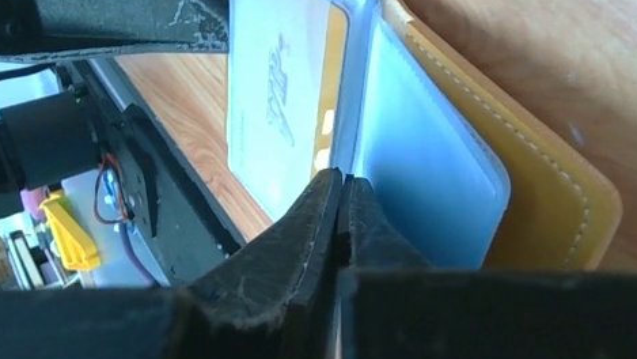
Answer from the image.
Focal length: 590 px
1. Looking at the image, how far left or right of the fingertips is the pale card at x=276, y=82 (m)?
left by 0.021 m
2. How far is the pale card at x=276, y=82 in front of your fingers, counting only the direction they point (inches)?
1.4 in
